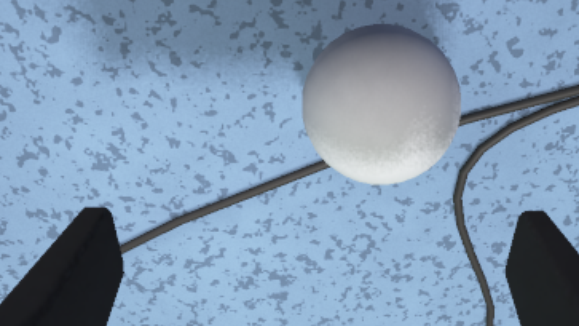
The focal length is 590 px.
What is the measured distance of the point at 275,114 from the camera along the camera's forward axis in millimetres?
185

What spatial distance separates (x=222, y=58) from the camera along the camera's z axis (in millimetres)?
175

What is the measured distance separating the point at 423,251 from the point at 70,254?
150mm

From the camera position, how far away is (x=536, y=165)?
19.4cm

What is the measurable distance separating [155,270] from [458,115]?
0.421 ft

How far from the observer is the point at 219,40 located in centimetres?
17.2

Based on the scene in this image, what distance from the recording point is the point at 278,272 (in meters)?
0.222

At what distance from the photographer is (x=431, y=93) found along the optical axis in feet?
0.456

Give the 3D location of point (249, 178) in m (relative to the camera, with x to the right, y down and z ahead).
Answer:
(-0.013, 0.005, 0.198)

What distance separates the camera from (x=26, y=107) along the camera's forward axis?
18.5cm

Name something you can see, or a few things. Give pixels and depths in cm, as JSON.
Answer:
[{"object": "ball", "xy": [382, 104], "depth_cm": 13.7}]

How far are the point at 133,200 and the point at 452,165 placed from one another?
10.8 cm

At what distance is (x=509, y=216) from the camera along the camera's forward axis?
0.676 feet

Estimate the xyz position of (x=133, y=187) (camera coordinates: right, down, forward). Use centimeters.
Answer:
(-5.2, 0.8, 20.1)
